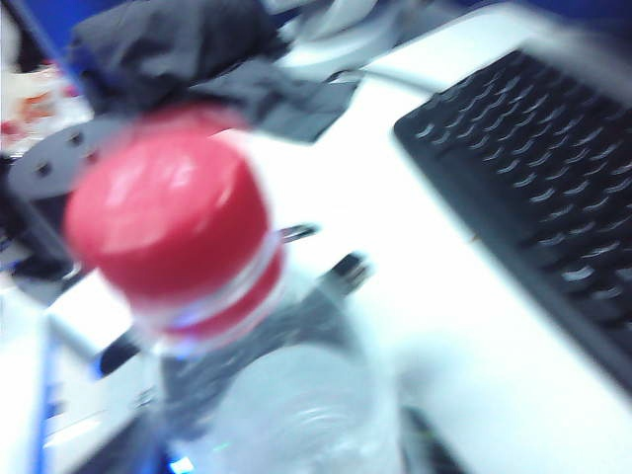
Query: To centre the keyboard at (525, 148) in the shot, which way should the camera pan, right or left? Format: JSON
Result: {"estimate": "right"}
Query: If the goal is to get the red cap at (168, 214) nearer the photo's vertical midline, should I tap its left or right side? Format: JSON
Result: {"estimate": "left"}
